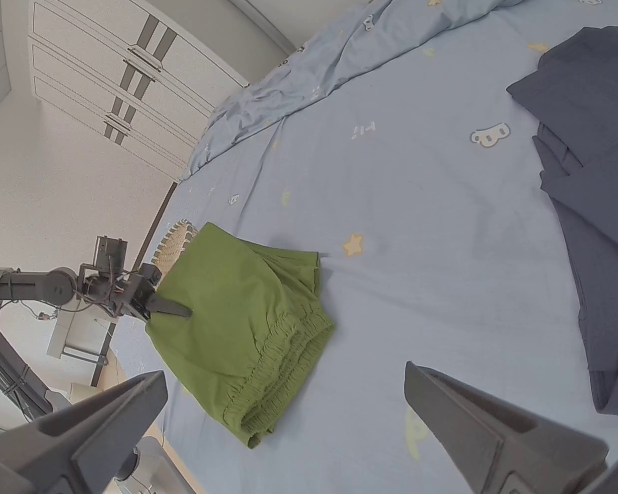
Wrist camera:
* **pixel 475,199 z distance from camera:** 0.268 metres
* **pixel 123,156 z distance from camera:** 2.651 metres
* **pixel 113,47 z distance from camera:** 1.008 metres
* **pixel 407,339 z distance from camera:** 0.253 metres
